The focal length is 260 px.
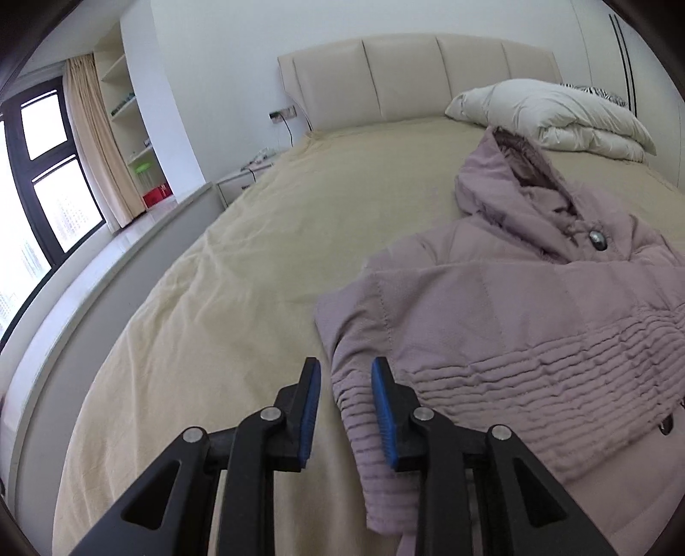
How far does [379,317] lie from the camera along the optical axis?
0.15 m

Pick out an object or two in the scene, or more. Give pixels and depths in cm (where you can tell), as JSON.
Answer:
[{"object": "headboard", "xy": [407, 77], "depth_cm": 99.6}, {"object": "white duvet", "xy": [552, 116]}, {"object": "ribbed sleeve cuff", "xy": [373, 462], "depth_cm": 9.1}, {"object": "tan bed sheet", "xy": [214, 300], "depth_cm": 26.3}]

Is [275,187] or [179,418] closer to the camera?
[179,418]

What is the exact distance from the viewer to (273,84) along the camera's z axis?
3.895 ft

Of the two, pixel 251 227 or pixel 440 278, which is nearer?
pixel 440 278

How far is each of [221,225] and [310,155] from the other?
509 millimetres

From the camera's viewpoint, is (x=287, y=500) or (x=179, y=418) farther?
(x=179, y=418)

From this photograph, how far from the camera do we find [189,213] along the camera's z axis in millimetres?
1165

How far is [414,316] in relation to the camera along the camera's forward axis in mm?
144

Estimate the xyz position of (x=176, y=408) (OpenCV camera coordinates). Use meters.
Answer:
(-0.131, 0.088, 0.163)

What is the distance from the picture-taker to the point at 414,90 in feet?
3.40

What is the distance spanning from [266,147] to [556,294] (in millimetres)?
1806

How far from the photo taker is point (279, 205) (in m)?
0.44

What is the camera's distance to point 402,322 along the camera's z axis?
5.66 inches

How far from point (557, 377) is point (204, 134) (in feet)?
5.87

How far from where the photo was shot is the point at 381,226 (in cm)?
30.3

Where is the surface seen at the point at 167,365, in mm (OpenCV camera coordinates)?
(-166, 65, 202)

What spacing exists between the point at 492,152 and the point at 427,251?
221mm
